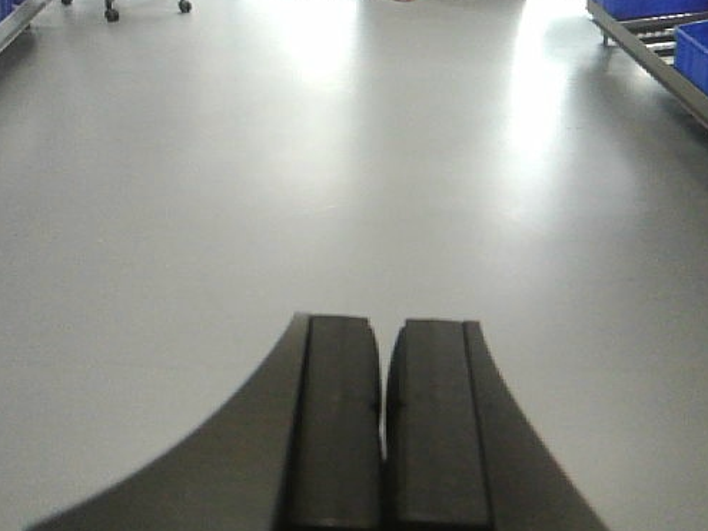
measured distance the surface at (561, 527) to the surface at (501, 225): 188.2 cm.
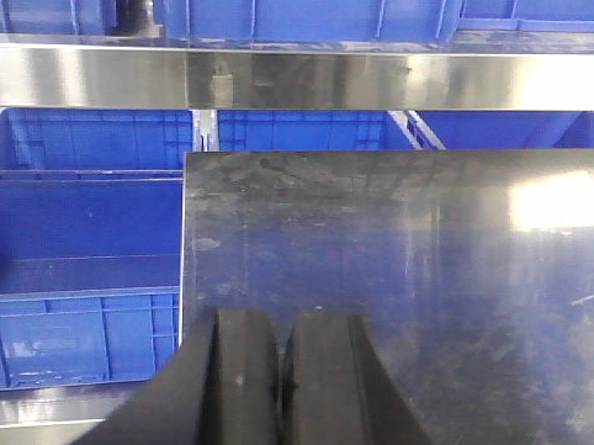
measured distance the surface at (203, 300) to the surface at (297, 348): 31.2 cm.
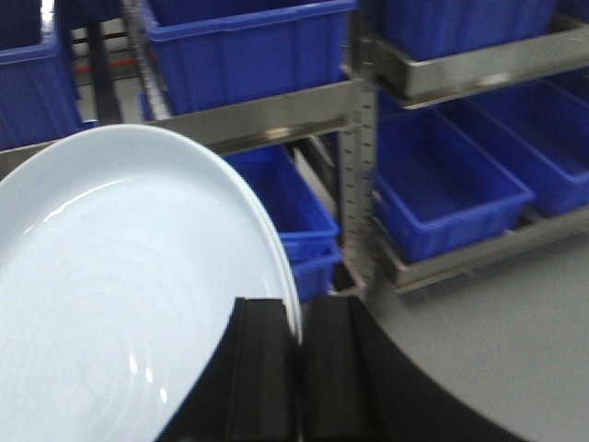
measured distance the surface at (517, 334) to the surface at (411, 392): 143.6 cm.
